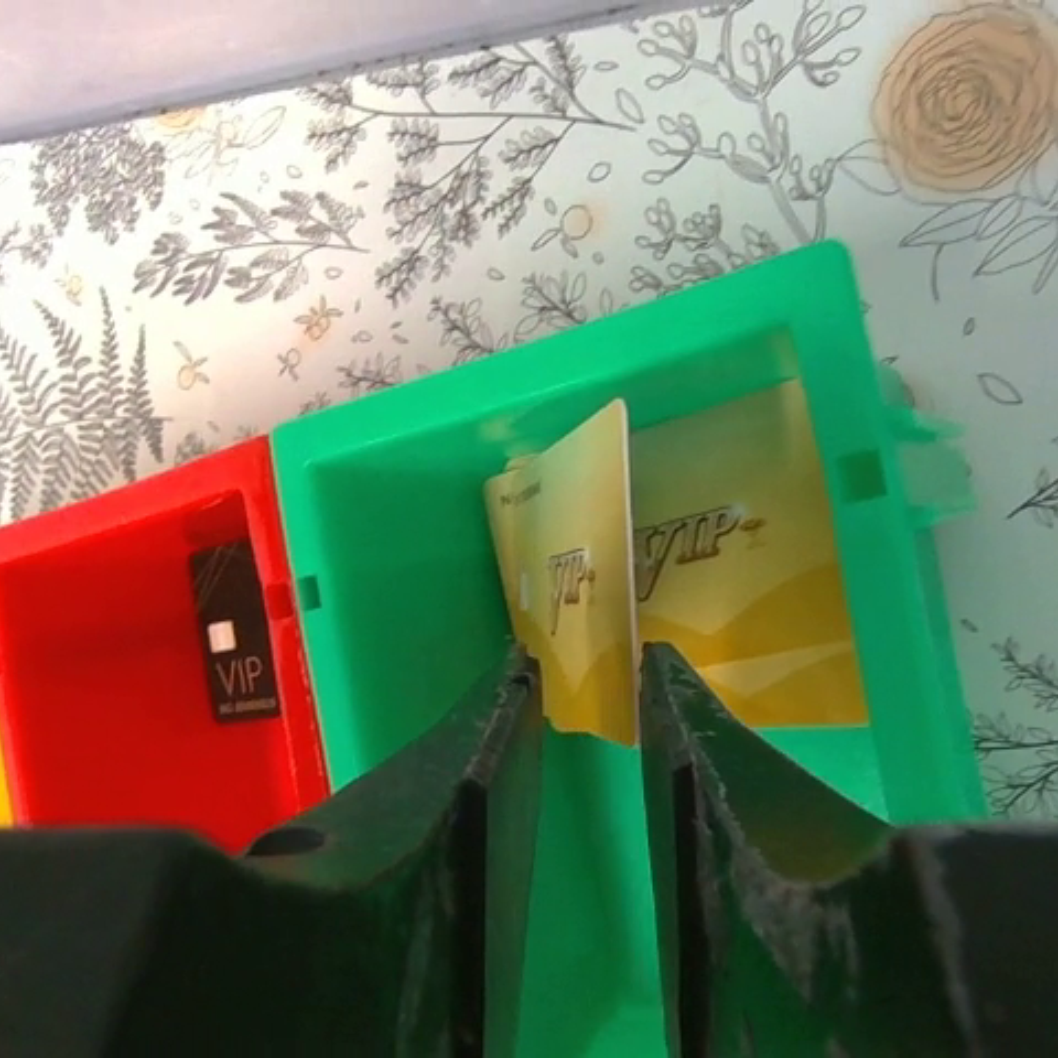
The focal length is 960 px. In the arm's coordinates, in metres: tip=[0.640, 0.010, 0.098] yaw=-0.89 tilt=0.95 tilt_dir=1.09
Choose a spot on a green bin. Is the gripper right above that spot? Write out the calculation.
Green bin: at (380, 530)
Where the gripper would land: (733, 617)
Error right in the image ~ -0.064 m
Error up in the image ~ 0.020 m
Image right, in the arm's axes = (cos(yaw), sin(yaw)) = (cos(-0.89), sin(-0.89)) = (0.629, -0.777)
Image up, in the arm's axes = (-sin(yaw), cos(yaw)) = (0.777, 0.629)
Move = error right * image right + error up * image up = -0.064 * (0.629, -0.777) + 0.020 * (0.777, 0.629) = (-0.025, 0.062) m
Target = tip + move = (0.640, 0.010) + (-0.025, 0.062) = (0.615, 0.072) m
Distance to move = sqrt((-0.025)**2 + 0.062**2) = 0.067 m
Lined up (within 0.02 m)? 0.067 >= 0.02, so no
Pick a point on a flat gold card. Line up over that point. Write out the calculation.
Flat gold card: at (754, 574)
Where the gripper would land: (733, 617)
Error right in the image ~ 0.005 m
Error up in the image ~ 0.010 m
Image right, in the arm's axes = (cos(yaw), sin(yaw)) = (cos(-0.89), sin(-0.89)) = (0.629, -0.777)
Image up, in the arm's axes = (-sin(yaw), cos(yaw)) = (0.777, 0.629)
Move = error right * image right + error up * image up = 0.005 * (0.629, -0.777) + 0.010 * (0.777, 0.629) = (0.011, 0.002) m
Target = tip + move = (0.640, 0.010) + (0.011, 0.002) = (0.651, 0.012) m
Distance to move = sqrt(0.011**2 + 0.002**2) = 0.011 m
Lined up to begin with (within 0.02 m)? 0.011 < 0.02, so yes
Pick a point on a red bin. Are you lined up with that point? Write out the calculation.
Red bin: at (93, 662)
Where the gripper would land: (733, 617)
Error right in the image ~ -0.179 m
Error up in the image ~ -0.020 m
Image right, in the arm's axes = (cos(yaw), sin(yaw)) = (cos(-0.89), sin(-0.89)) = (0.629, -0.777)
Image up, in the arm's axes = (-sin(yaw), cos(yaw)) = (0.777, 0.629)
Move = error right * image right + error up * image up = -0.179 * (0.629, -0.777) + (-0.020) * (0.777, 0.629) = (-0.128, 0.127) m
Target = tip + move = (0.640, 0.010) + (-0.128, 0.127) = (0.512, 0.137) m
Distance to move = sqrt((-0.128)**2 + 0.127**2) = 0.180 m
Lined up (within 0.02 m)? 0.180 >= 0.02, so no
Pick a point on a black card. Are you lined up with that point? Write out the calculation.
Black card: at (234, 640)
Where the gripper would land: (733, 617)
Error right in the image ~ -0.159 m
Error up in the image ~ -0.015 m
Image right, in the arm's axes = (cos(yaw), sin(yaw)) = (cos(-0.89), sin(-0.89)) = (0.629, -0.777)
Image up, in the arm's axes = (-sin(yaw), cos(yaw)) = (0.777, 0.629)
Move = error right * image right + error up * image up = -0.159 * (0.629, -0.777) + (-0.015) * (0.777, 0.629) = (-0.112, 0.114) m
Target = tip + move = (0.640, 0.010) + (-0.112, 0.114) = (0.528, 0.124) m
Distance to move = sqrt((-0.112)**2 + 0.114**2) = 0.160 m
Lined up (within 0.02 m)? 0.160 >= 0.02, so no
